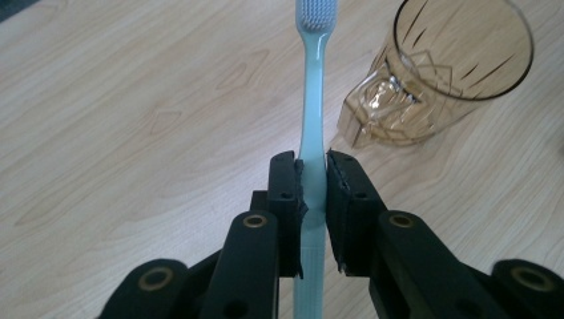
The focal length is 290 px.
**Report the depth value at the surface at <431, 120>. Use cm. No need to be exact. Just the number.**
18

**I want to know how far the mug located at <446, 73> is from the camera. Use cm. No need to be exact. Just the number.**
23

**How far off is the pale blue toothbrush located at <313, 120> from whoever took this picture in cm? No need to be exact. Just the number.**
10

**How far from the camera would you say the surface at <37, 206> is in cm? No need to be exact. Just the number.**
23

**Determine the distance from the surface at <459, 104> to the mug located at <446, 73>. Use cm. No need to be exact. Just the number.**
9

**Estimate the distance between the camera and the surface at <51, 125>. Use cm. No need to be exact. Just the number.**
25

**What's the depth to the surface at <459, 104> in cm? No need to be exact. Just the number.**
15

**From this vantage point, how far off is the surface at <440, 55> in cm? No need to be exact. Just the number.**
22

